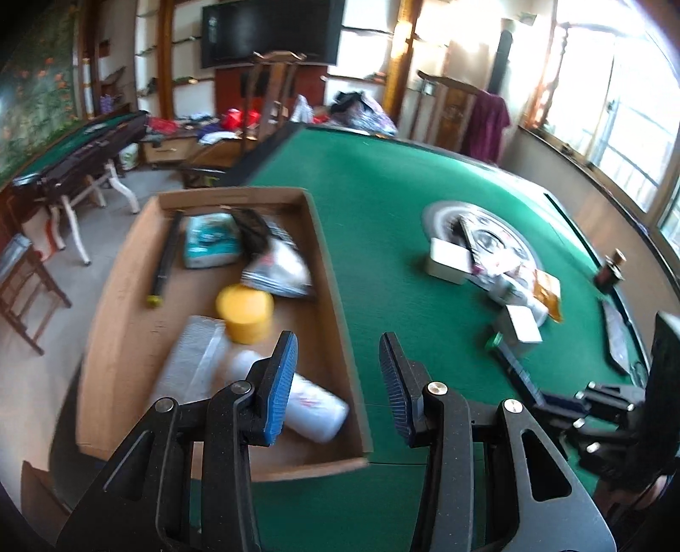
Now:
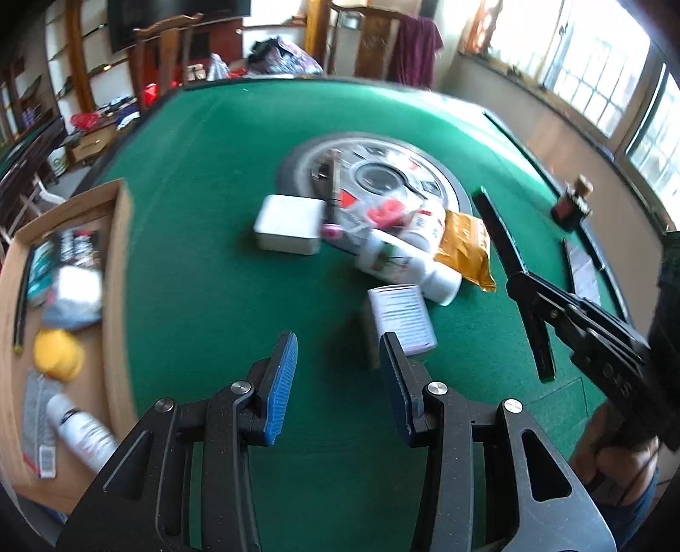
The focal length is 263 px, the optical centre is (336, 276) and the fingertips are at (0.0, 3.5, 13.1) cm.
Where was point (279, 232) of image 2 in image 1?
[447, 264]
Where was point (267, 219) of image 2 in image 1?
[437, 253]
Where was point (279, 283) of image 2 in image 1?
[443, 299]
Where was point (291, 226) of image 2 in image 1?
[454, 262]
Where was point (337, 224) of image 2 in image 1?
[482, 266]
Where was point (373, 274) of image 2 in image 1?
[499, 301]
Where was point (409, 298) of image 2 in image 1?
[526, 314]
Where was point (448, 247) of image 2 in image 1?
[536, 291]
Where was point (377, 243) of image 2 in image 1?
[504, 281]
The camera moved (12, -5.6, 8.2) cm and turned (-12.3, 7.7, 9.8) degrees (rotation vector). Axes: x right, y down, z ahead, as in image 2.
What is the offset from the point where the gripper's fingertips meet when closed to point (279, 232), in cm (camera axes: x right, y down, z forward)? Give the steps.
In image 1: (447, 264)
Lens distortion: too large to triangulate
Estimated depth ≈ 19.3 cm
Right of the camera ≈ -4.3 cm
Down from the camera ≈ -3.4 cm
Offset = (right, down, depth) - fingertips = (-4.3, -3.4, 19.3) - (0.0, 3.5, 13.1) = (-4.3, -6.9, 6.2) cm
Between the fingers? no
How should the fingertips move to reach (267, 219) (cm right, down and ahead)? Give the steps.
In image 1: (437, 253)
Lens distortion: too large to triangulate
Estimated depth ≈ 19.9 cm
Right of the camera ≈ -5.5 cm
Down from the camera ≈ -4.6 cm
Offset = (right, down, depth) - fingertips = (-5.5, -4.6, 19.9) - (0.0, 3.5, 13.1) = (-5.5, -8.1, 6.8) cm
Between the fingers? no
